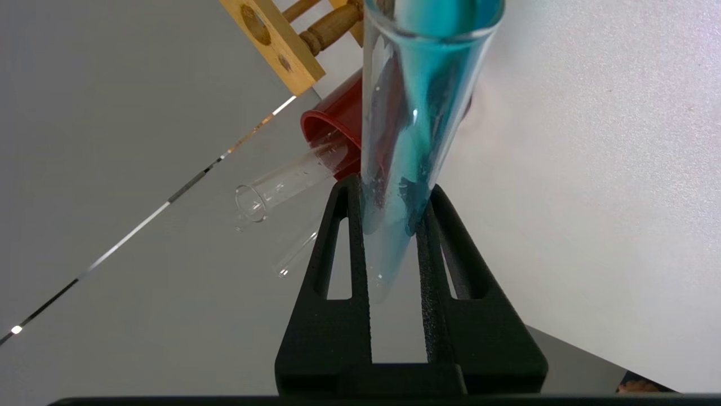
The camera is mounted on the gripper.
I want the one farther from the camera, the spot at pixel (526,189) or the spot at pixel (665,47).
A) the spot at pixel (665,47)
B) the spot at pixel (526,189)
B) the spot at pixel (526,189)
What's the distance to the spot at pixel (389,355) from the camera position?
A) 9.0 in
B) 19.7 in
B) 19.7 in
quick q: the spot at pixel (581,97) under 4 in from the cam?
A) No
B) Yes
A) No
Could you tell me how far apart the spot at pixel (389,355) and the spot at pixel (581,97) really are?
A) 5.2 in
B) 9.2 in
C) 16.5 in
C) 16.5 in
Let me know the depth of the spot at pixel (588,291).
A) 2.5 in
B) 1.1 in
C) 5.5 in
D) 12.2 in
D) 12.2 in
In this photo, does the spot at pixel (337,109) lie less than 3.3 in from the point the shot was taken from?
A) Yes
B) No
B) No
